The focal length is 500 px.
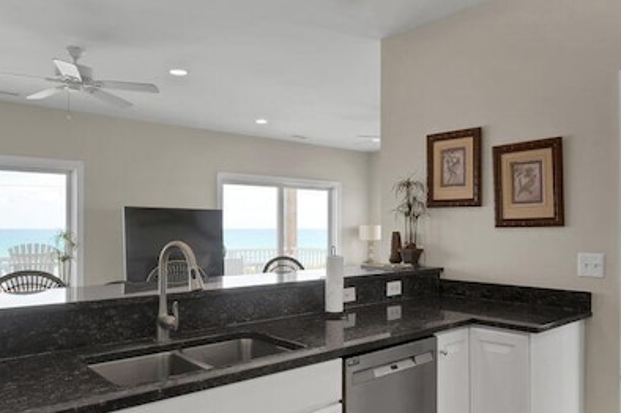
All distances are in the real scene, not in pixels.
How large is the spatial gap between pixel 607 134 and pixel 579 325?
97 centimetres

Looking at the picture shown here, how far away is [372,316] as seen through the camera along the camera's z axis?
247 cm

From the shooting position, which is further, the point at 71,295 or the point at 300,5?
the point at 300,5

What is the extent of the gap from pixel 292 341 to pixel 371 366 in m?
0.32

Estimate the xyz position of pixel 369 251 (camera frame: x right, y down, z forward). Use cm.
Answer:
(105, 81, 891)

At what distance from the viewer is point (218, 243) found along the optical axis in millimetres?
6430

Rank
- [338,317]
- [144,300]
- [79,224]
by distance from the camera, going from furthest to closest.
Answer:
[79,224]
[338,317]
[144,300]

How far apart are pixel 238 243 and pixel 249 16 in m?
4.59

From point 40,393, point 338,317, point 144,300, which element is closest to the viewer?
point 40,393

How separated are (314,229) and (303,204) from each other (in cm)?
49

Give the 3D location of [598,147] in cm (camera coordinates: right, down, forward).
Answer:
(146, -30, 259)

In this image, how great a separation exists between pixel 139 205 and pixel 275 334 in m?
4.73

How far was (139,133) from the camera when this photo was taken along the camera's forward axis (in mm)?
6380

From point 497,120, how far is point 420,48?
0.78 m

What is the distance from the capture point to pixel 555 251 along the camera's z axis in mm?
2732

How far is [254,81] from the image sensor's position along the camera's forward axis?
4680mm

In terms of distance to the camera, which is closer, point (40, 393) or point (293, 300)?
point (40, 393)

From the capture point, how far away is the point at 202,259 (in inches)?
246

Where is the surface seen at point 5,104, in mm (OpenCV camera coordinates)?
(-3264, -1079, 5412)

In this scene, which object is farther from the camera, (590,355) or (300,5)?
(300,5)

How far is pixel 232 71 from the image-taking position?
14.4ft

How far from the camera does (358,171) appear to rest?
29.2 ft

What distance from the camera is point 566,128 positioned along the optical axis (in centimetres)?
272
